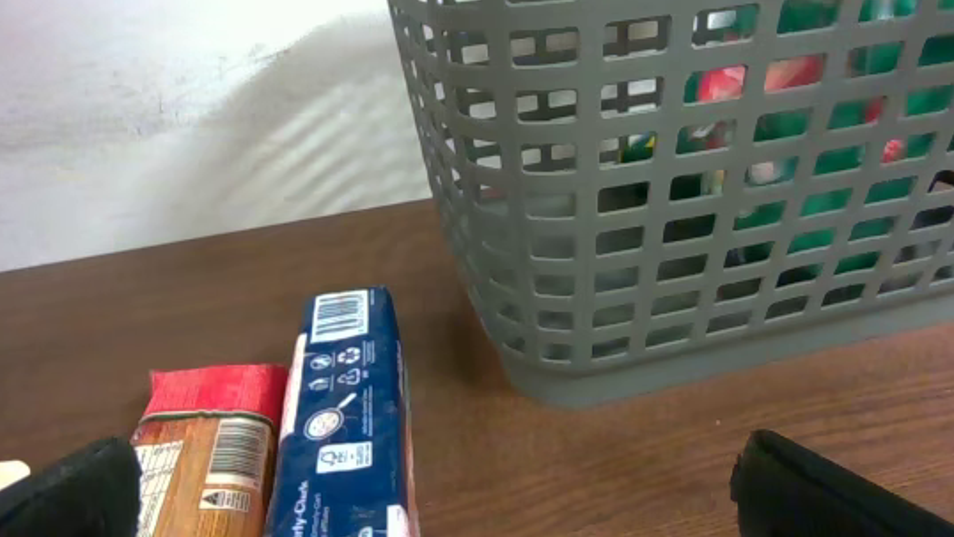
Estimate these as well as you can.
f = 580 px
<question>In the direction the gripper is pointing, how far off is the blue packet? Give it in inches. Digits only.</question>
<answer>2.8</answer>
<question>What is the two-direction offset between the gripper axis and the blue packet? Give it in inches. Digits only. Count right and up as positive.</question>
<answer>(-1.6, -4.0)</answer>
